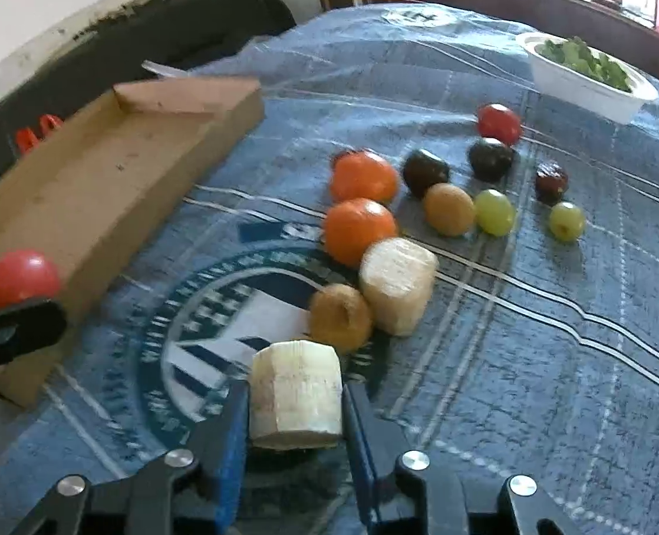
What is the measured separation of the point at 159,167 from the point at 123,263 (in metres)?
0.106

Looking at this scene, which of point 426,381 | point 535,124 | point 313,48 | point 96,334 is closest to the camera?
point 426,381

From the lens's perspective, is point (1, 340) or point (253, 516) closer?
point (1, 340)

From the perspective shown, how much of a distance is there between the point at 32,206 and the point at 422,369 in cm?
35.2

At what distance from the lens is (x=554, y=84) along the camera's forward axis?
0.247m

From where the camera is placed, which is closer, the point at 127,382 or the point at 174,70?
the point at 127,382

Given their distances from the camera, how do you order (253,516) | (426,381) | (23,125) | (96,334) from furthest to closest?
(23,125) → (96,334) → (426,381) → (253,516)

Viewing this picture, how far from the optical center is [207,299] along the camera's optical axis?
0.575 feet

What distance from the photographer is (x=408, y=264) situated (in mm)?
144

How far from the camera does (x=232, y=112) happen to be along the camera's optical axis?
25.1 centimetres

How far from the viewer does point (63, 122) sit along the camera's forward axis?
82.5 centimetres

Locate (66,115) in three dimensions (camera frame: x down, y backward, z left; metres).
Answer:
(-0.495, -0.831, 0.783)

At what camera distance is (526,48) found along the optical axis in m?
0.255

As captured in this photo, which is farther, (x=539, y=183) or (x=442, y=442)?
(x=539, y=183)

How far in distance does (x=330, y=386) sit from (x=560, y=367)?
101mm

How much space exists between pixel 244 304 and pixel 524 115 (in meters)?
0.271

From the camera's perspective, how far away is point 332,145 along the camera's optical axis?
25.2cm

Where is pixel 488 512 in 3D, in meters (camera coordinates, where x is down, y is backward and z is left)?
(0.053, -0.062, -0.037)

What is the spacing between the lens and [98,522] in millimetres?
52

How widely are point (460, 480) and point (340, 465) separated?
0.201 feet

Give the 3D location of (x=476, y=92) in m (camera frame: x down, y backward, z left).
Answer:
(-0.156, -0.278, -0.132)

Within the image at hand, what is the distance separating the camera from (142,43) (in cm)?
89.3

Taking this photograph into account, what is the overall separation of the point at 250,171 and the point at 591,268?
0.224 m
